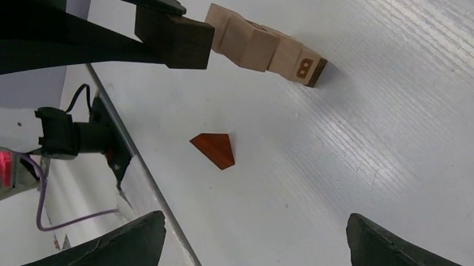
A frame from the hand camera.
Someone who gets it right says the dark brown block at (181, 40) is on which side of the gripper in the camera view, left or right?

left

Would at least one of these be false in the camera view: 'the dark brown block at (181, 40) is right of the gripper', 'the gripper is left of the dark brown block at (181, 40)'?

yes

